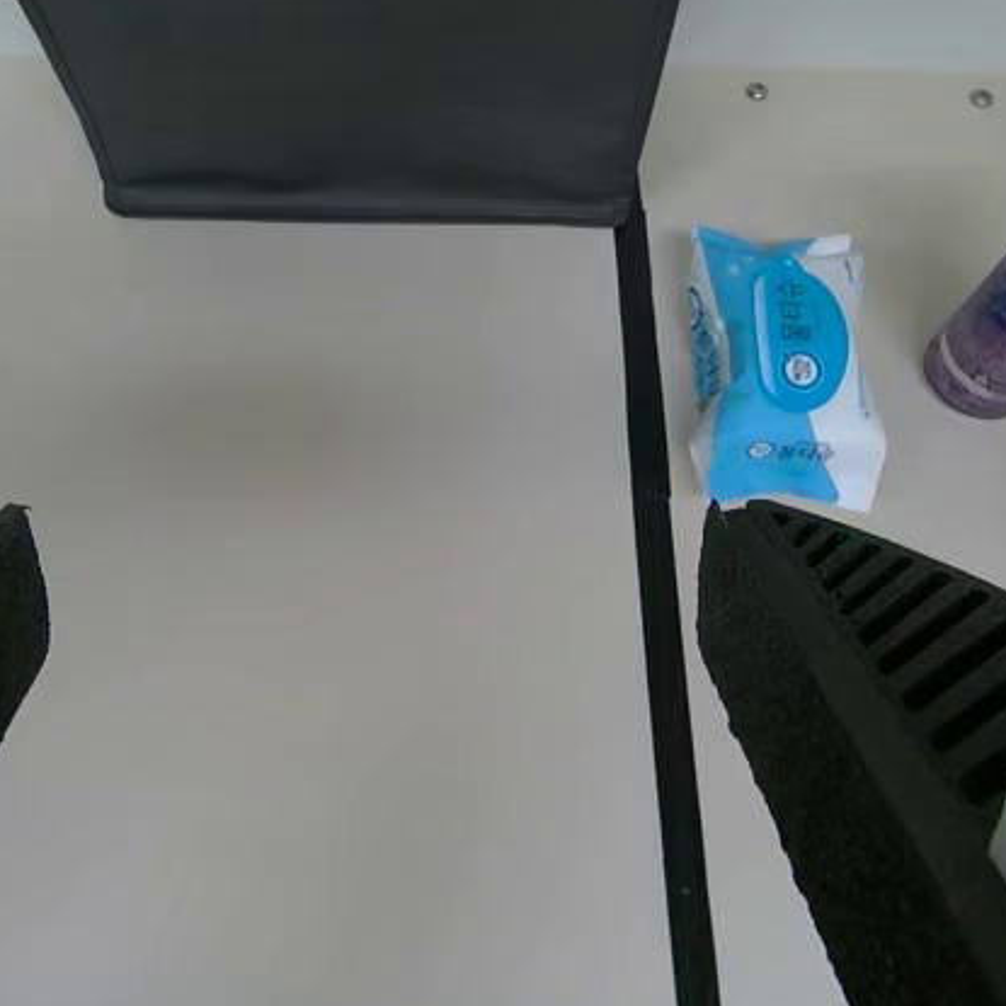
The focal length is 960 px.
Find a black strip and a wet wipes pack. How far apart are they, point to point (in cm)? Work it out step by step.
Black strip: at (694, 956), depth ≈ 38.6 cm
Wet wipes pack: at (791, 423), depth ≈ 43.5 cm
Offset in the image plane ≈ 22.7 cm
Depth offset = 43.5 - 38.6 = 4.9 cm
Distance = √(offset in the image plane² + depth offset²) = √(22.7² + 4.9²) = 23.2 cm
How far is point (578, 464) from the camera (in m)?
0.479
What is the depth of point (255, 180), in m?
0.523
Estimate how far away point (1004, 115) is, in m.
0.582
